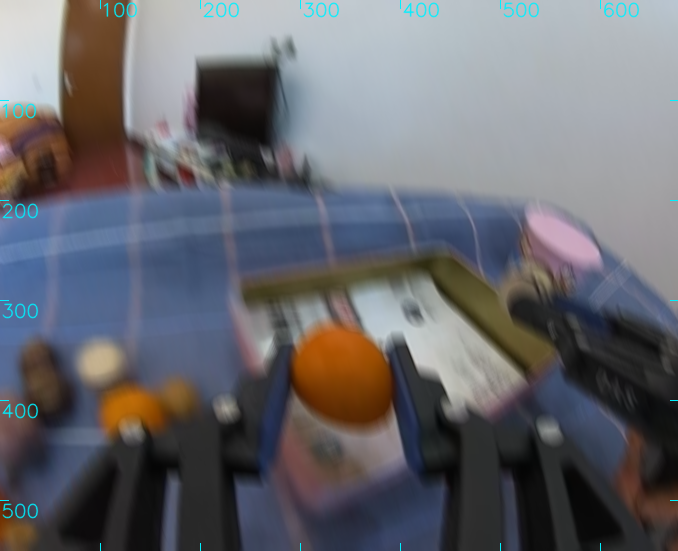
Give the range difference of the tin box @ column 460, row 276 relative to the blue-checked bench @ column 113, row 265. 5.6 cm
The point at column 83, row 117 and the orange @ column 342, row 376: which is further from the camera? The point at column 83, row 117
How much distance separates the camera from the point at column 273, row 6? 122.2 cm
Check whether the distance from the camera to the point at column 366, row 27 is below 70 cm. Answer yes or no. No
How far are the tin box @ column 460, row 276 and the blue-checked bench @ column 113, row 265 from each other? 31.4 cm
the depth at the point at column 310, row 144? 142.5 cm
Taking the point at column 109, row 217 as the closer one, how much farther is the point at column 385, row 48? 77.2 cm
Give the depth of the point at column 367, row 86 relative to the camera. 112.7 cm
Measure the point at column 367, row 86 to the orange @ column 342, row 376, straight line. 129.6 cm
